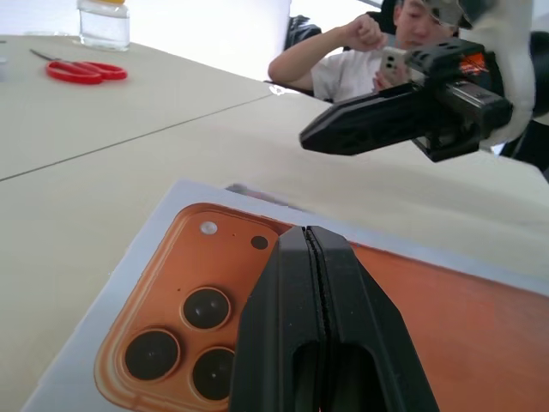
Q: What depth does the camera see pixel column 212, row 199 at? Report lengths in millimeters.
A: 144 millimeters.
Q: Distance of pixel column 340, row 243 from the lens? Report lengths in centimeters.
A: 8.0 centimeters.
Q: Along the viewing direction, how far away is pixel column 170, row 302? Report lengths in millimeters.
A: 103 millimeters.
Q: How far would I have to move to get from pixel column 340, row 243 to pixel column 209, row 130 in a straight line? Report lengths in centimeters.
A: 29.1 centimeters.
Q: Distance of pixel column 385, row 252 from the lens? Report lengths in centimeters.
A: 14.7 centimeters.
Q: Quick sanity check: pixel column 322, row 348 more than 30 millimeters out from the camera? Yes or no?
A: Yes.
